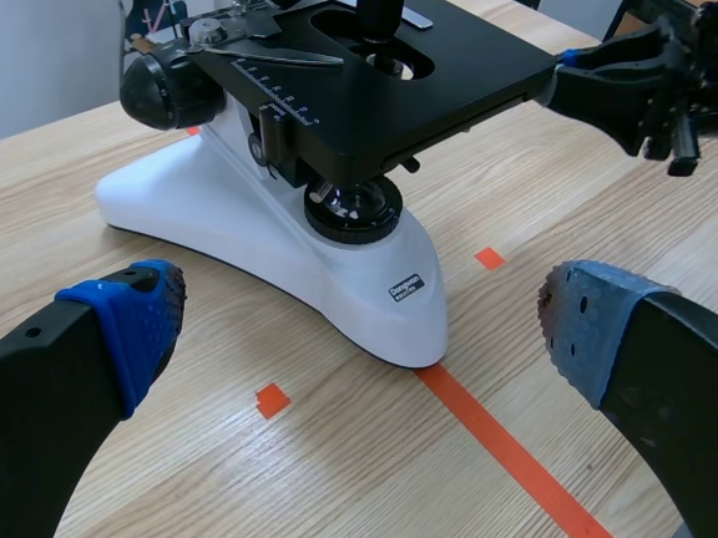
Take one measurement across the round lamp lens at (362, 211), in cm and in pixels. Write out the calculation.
Real size ≈ 6.2 cm
Opposite edges: (307, 217), (402, 207)
Size in the image = √((402 − 307)² + (217 − 207)²) = 96 px
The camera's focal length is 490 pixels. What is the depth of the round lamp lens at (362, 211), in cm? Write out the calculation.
Depth = focal length × real size / size in the image = 490 × 6.2 / 96 = 31.6 cm
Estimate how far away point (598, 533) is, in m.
0.279
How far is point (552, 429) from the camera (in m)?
0.318
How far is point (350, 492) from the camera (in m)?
0.289
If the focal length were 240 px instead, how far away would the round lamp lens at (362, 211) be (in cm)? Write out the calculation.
Depth = focal length × real size / size in the image = 240 × 6.2 / 96 = 15.5 cm
